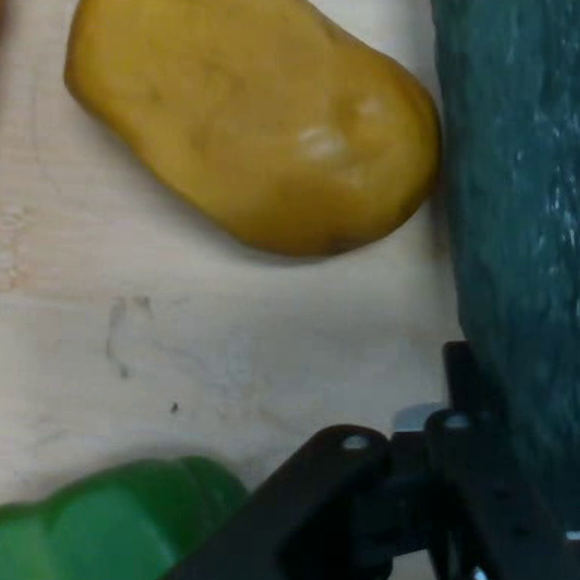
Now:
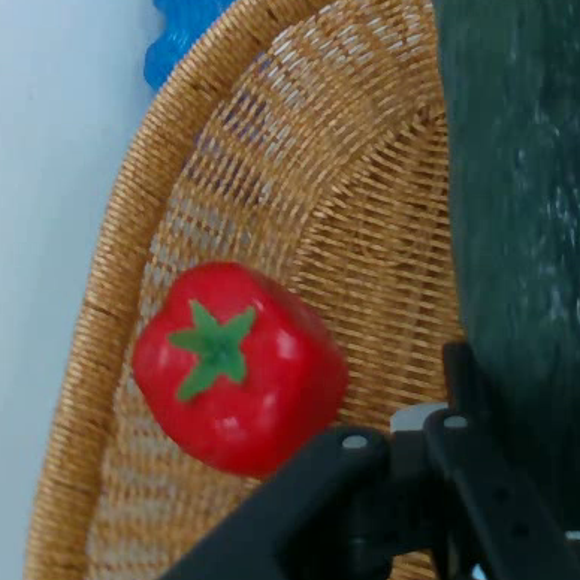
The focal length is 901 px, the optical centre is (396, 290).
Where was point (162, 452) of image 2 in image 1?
out of view
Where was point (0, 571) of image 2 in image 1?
out of view
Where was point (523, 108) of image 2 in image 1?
moved
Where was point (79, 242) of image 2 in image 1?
out of view
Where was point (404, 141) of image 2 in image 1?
out of view
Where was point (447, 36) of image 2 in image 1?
moved
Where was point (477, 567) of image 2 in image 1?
on the gripper
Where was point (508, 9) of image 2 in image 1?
moved
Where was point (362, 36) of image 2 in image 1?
out of view
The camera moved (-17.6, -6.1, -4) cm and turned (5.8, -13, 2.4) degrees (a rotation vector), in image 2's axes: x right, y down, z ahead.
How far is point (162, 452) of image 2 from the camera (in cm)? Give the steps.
Match in image 1: out of view, so can't triangulate
Depth ~ 35.8 cm
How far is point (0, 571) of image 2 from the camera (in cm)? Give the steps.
Match in image 1: out of view, so can't triangulate
Depth ~ 45.3 cm
